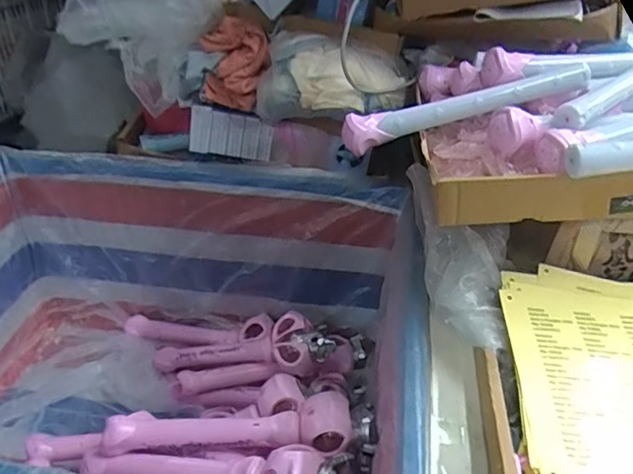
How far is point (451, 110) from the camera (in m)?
0.649
